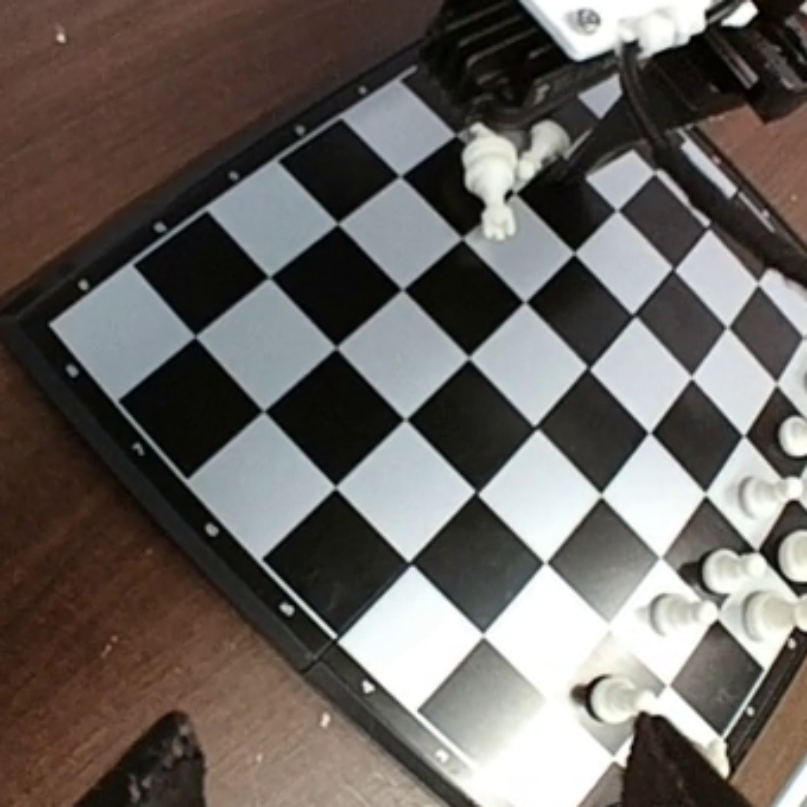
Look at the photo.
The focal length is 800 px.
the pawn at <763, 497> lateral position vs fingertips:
right by 0.127 metres
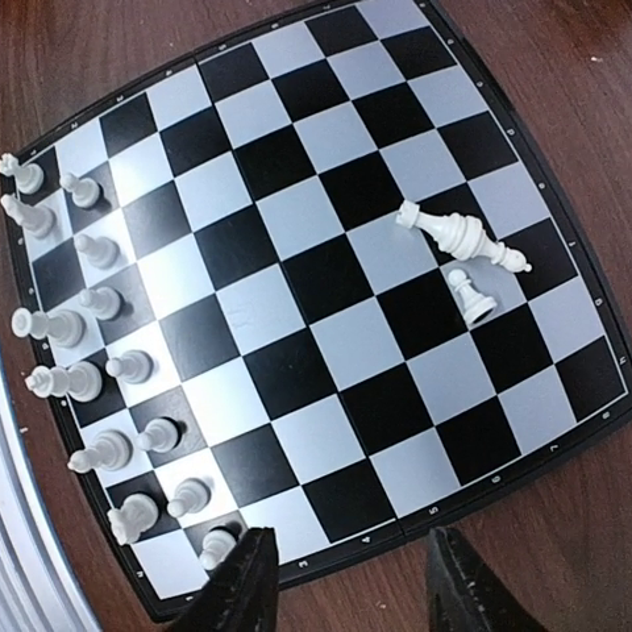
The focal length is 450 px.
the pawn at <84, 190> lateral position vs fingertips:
left by 0.135 metres
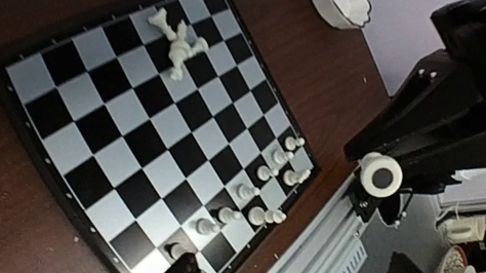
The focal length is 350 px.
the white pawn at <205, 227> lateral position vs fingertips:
left by 0.082 metres
